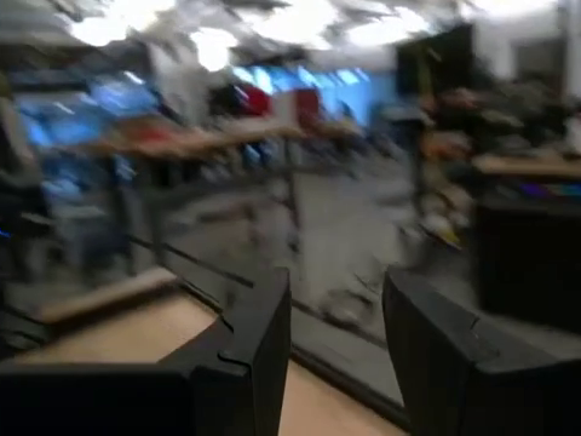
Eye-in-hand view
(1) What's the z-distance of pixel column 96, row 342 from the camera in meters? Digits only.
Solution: 0.70
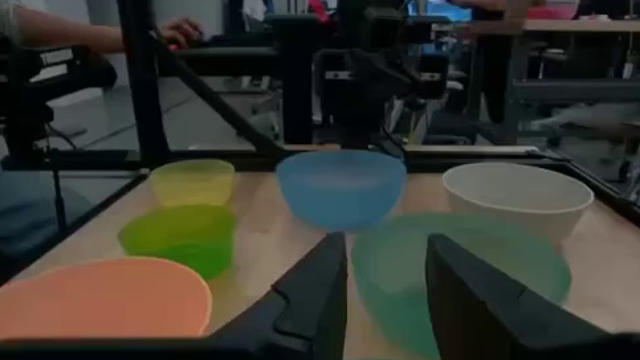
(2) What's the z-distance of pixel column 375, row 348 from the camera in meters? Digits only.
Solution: 0.34
